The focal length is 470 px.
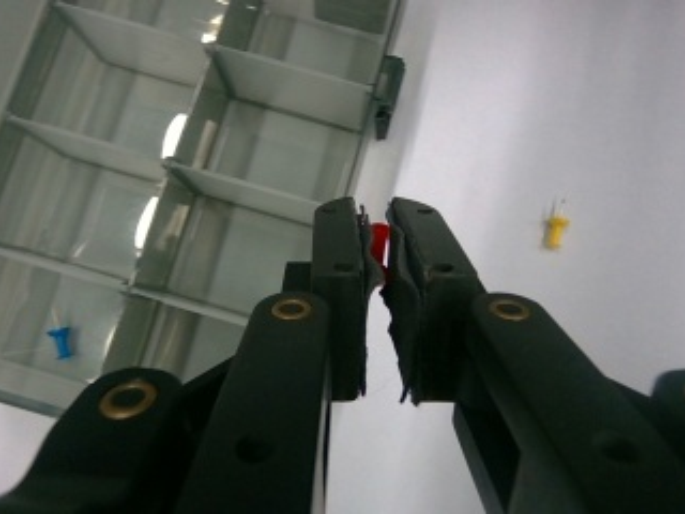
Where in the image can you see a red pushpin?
(379, 238)

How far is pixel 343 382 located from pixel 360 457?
0.131m

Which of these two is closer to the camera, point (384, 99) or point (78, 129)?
point (384, 99)

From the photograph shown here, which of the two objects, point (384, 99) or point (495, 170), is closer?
point (384, 99)

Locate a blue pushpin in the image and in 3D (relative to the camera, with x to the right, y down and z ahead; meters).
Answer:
(61, 341), at (-0.122, 0.037, 0.199)

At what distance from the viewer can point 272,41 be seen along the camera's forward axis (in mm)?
222

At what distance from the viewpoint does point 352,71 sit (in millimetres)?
221

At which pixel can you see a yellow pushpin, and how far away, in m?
(557, 228), 0.209 m

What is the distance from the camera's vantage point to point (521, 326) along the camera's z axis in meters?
0.072

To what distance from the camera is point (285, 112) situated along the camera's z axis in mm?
217

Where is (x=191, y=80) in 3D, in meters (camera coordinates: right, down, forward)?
(-0.069, -0.081, 0.211)

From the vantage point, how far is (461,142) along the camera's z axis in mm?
220

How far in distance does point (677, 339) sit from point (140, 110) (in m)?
0.269

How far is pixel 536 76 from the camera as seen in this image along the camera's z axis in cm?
22.5

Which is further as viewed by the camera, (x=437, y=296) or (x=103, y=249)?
(x=103, y=249)

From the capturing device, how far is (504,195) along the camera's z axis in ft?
0.712

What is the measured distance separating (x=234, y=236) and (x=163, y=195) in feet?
0.140

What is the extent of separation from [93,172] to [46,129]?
4.2 centimetres

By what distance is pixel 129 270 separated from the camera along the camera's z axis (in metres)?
0.206

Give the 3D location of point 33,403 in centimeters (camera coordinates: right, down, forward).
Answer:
(-11.0, 5.2, 16.4)
